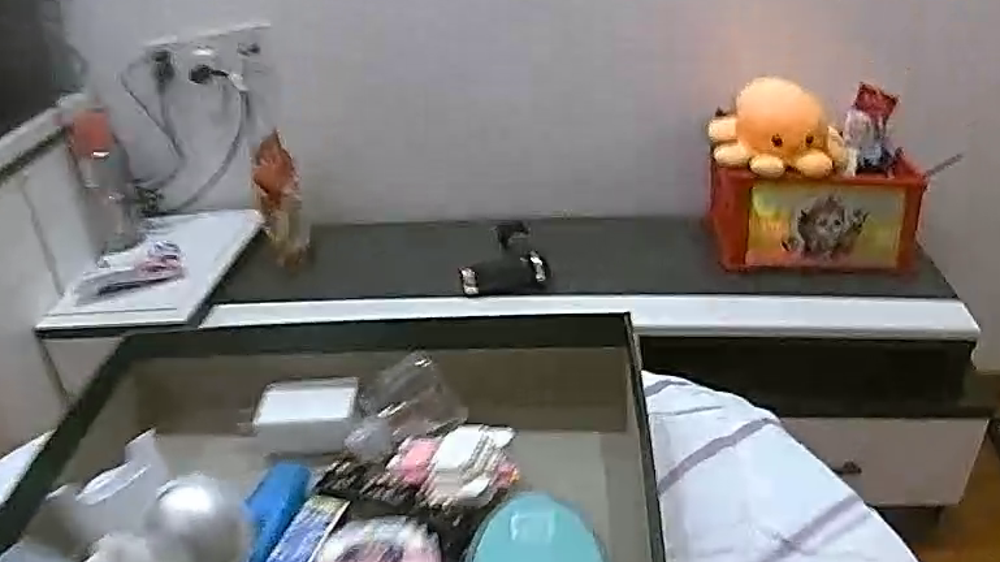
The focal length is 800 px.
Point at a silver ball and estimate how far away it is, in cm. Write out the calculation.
Location: (193, 514)
Edge pixels: (180, 552), (236, 494)
Span in pixels = √((236 − 180)² + (552 − 494)²) = 81 px
True span ≈ 3.3 cm
Distance from the camera = focal length × true span / span in pixels = 800 × 3.3 / 81 = 32.6 cm
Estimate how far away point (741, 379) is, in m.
1.055
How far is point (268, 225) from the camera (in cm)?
129.1
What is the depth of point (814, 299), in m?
1.033
